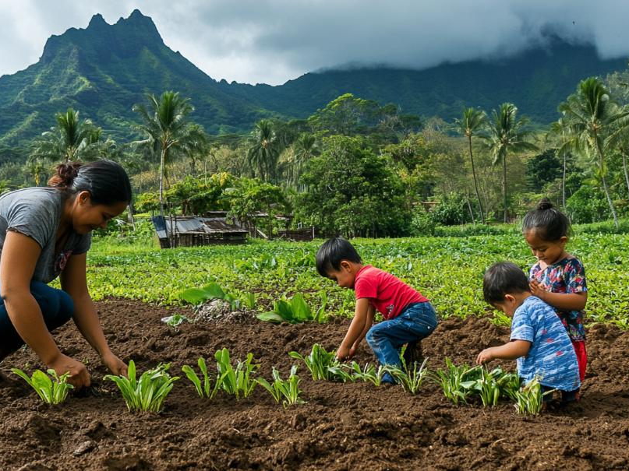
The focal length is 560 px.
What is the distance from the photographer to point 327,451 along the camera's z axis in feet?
6.88

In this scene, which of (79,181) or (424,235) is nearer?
(79,181)

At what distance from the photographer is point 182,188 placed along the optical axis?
28.9m

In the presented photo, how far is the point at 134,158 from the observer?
5079 cm

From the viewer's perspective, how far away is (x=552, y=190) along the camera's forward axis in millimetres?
49607

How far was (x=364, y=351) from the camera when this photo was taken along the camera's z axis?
383 cm

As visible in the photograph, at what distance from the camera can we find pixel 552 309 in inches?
110

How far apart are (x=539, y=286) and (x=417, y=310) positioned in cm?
68

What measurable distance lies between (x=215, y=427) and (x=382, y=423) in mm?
700

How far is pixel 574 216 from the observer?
40553 mm

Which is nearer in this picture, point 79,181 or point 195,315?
point 79,181

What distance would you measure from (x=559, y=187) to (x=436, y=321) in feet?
167

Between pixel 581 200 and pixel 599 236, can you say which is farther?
pixel 581 200

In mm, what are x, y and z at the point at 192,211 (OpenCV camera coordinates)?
(-6642, -1320, 29990)

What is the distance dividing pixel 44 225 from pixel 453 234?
31011 mm

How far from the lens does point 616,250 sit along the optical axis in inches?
492

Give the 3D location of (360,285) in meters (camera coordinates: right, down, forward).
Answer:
(0.27, 0.29, 3.26)

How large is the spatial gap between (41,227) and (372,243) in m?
18.8

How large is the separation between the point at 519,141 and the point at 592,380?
139 ft

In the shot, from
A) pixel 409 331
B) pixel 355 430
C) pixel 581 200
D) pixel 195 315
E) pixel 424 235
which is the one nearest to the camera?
pixel 355 430

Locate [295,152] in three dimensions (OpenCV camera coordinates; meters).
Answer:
(-1.85, -8.11, 54.02)

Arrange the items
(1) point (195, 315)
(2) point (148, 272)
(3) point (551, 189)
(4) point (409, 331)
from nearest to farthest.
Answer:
(4) point (409, 331)
(1) point (195, 315)
(2) point (148, 272)
(3) point (551, 189)

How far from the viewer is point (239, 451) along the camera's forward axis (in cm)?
209
